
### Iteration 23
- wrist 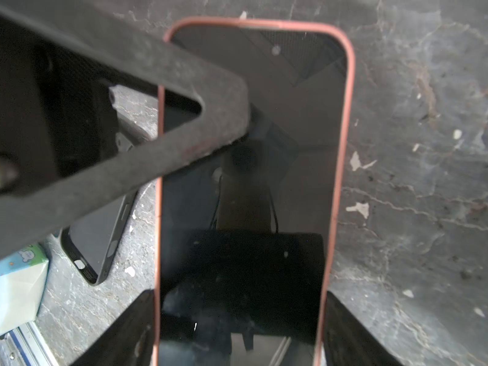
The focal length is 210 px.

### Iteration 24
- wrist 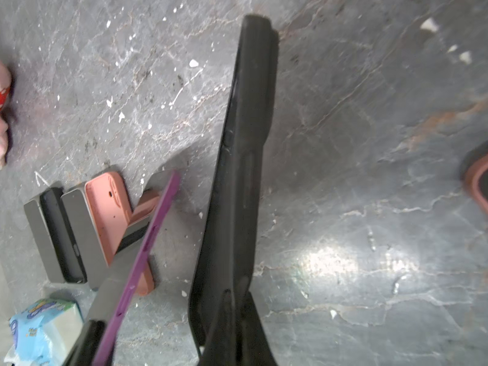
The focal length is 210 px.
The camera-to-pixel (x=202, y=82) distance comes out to 18.1 cm.
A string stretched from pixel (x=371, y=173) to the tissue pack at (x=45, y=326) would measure 49.0 cm.
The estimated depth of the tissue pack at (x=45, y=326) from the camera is 31.7 cm.
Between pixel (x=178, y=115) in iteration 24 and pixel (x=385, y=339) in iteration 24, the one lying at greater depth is pixel (x=178, y=115) in iteration 24.

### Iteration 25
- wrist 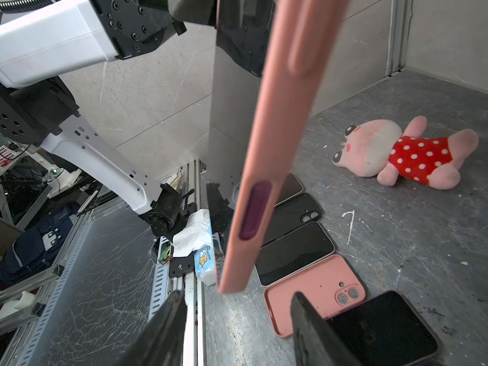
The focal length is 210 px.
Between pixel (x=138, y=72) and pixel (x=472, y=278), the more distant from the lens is pixel (x=138, y=72).
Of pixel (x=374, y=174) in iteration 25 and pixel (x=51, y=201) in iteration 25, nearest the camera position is pixel (x=374, y=174) in iteration 25.
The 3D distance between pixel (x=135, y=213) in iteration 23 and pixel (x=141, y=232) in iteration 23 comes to 1.8 cm.
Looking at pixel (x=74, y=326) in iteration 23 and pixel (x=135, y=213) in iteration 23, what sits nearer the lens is pixel (x=135, y=213) in iteration 23.
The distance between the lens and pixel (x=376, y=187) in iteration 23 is 11.1 cm.
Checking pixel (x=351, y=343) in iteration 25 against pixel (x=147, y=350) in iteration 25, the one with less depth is pixel (x=147, y=350) in iteration 25.
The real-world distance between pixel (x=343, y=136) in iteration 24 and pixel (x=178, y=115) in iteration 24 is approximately 14.7 cm.
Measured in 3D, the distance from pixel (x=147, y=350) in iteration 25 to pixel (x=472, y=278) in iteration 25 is 40.6 cm.
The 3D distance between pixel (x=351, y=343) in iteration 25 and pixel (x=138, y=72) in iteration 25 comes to 72.6 cm.
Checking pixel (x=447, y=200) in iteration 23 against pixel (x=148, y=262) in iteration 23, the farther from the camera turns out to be pixel (x=148, y=262) in iteration 23.
